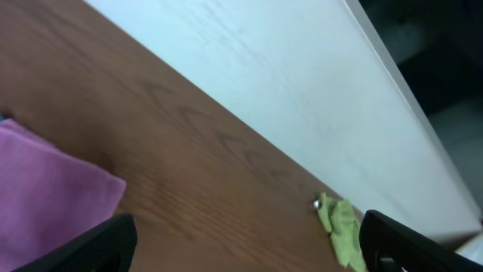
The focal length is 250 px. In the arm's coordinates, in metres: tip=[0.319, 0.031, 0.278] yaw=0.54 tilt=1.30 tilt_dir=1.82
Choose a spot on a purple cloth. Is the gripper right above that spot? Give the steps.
Purple cloth: at (61, 195)
Going straight down, the gripper lands: below the image
Error right in the image ≈ -0.035 m
Error up in the image ≈ 0.070 m
Image right, in the arm's axes = (cos(yaw), sin(yaw)) = (cos(0.54), sin(0.54)) = (0.858, 0.514)
Image up, in the arm's axes = (-sin(yaw), cos(yaw)) = (-0.514, 0.858)
Move = error right * image right + error up * image up = -0.035 * (0.858, 0.514) + 0.070 * (-0.514, 0.858) = (-0.066, 0.042) m
New position = tip + move = (0.319, 0.031) + (-0.066, 0.042) = (0.253, 0.073) m
Distance to move = sqrt((-0.066)^2 + 0.042^2) = 0.078 m
Lined up (within 0.02 m)? 0.078 >= 0.02, so no
